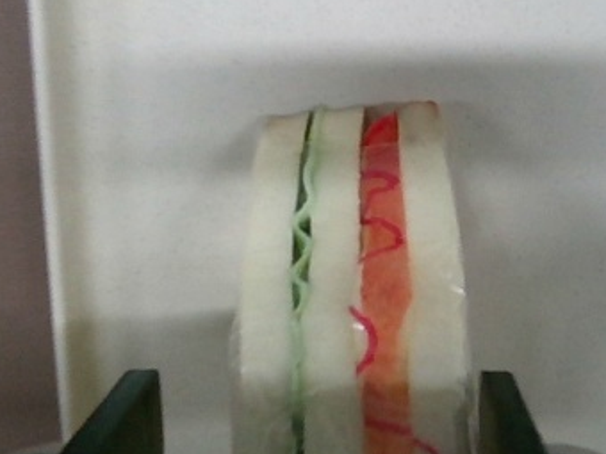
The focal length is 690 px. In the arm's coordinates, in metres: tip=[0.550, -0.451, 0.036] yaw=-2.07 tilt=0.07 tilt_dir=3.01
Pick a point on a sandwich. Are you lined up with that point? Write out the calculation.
Sandwich: at (355, 342)
Spot straight below the gripper: (324, 392)
Error right in the picture ≈ 0.007 m
Error up in the picture ≈ 0.020 m
Picture right, in the arm's axes = (cos(yaw), sin(yaw)) = (cos(-2.07), sin(-2.07)) = (-0.479, -0.878)
Picture up, in the arm's axes = (-sin(yaw), cos(yaw)) = (0.878, -0.479)
Move = error right * picture right + error up * picture up = 0.007 * (-0.479, -0.878) + 0.020 * (0.878, -0.479) = (0.014, -0.016) m
Goal = tip + move = (0.550, -0.451) + (0.014, -0.016) = (0.564, -0.467) m
Length of the move = sqrt(0.014^2 + (-0.016)^2) = 0.021 m
Lined up (within 0.02 m)? 0.021 >= 0.02, so no
